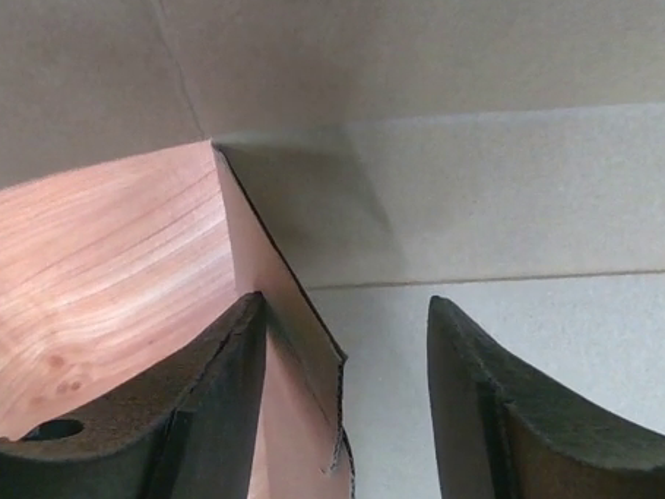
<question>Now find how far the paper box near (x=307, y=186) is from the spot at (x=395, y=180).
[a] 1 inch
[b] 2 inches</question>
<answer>a</answer>
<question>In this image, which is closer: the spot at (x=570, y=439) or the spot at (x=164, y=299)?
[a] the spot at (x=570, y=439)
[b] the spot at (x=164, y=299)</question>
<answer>a</answer>
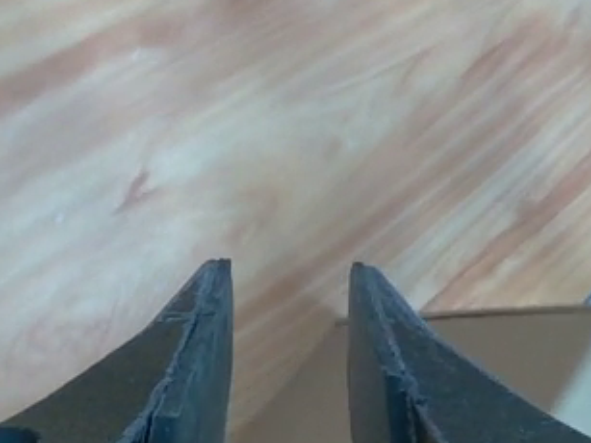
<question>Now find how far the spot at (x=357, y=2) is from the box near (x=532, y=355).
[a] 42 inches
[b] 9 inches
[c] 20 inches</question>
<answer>b</answer>
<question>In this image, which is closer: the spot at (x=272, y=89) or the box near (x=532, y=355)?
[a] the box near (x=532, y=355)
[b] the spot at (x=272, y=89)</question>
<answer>a</answer>
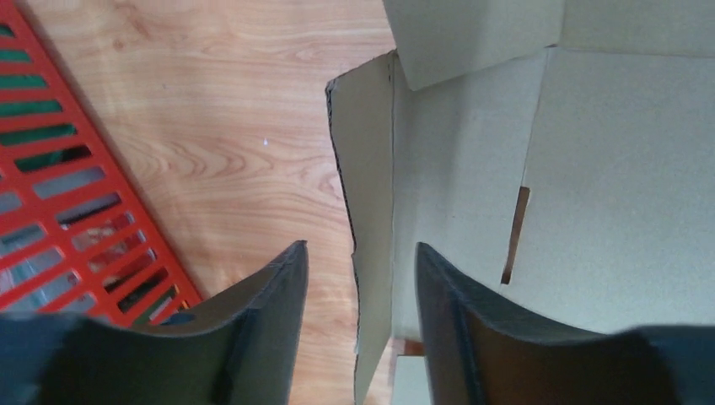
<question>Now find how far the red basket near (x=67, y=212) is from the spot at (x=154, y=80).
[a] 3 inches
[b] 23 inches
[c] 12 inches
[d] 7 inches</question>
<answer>a</answer>
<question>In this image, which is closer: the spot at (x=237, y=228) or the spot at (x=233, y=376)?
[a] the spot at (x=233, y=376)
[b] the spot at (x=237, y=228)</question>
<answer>a</answer>
